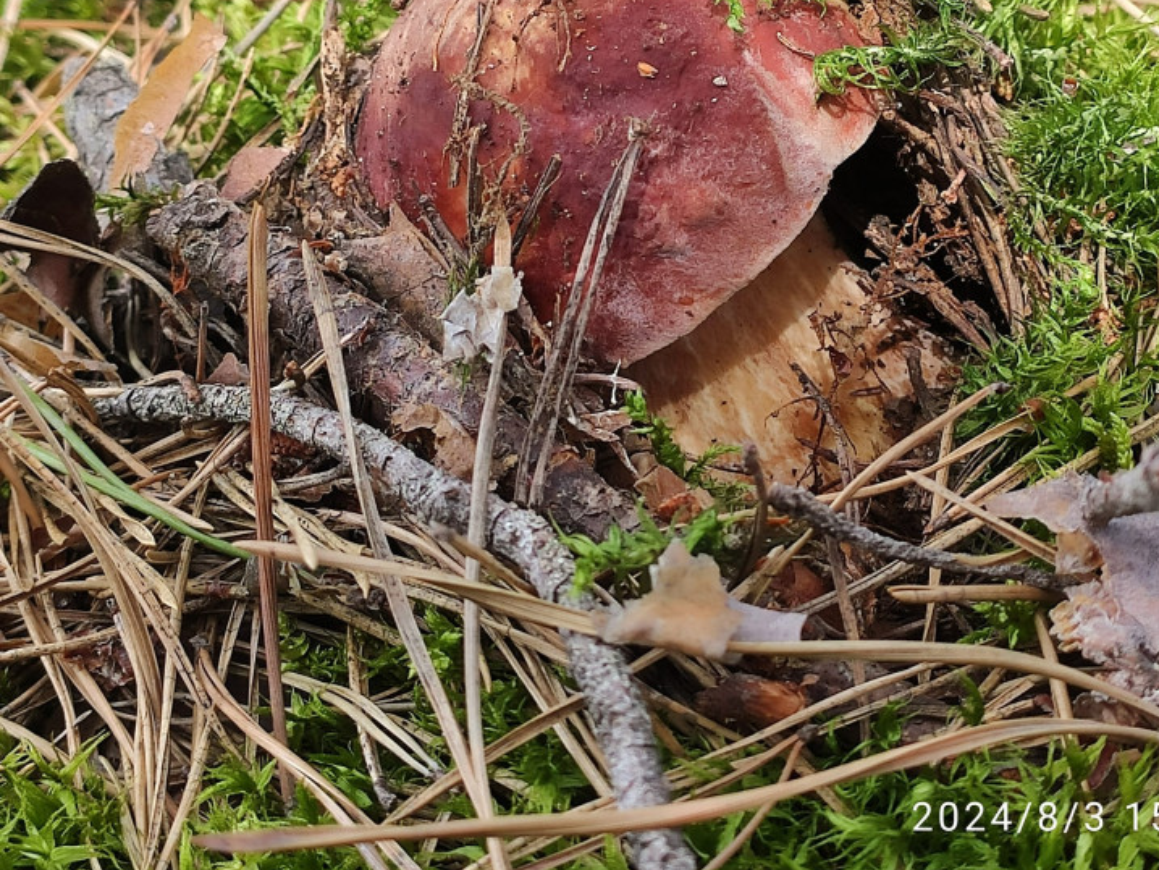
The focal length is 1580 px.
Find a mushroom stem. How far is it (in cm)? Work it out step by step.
Pixel: (768, 380)
Edges: (649, 396), (939, 342)
Size in the image = sqrt((939 - 649)**2 + (396 - 342)**2) = 295 px
Actual size ~ 4.0 cm
Depth = focal length * actual size / size in the image = 1580 * 4.0 / 295 = 21.4 cm
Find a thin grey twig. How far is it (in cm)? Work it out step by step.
Pixel: (574, 324)
Edges: (522, 502), (636, 123)
Size in the image = sqrt((636 - 522)**2 + (502 - 123)**2) = 396 px
Actual size ~ 4.9 cm
Depth = focal length * actual size / size in the image = 1580 * 4.9 / 396 = 19.6 cm
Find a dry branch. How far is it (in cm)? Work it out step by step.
Pixel: (367, 343)
Edges: (159, 212), (634, 523)
Size in the image = sqrt((634 - 159)**2 + (523 - 212)**2) = 568 px
Actual size ~ 7.4 cm
Depth = focal length * actual size / size in the image = 1580 * 7.4 / 568 = 20.6 cm
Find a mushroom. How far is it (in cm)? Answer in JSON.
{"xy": [695, 178], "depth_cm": 19.8}
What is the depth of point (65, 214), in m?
0.23
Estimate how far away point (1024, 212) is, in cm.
22.4
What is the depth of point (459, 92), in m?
0.21
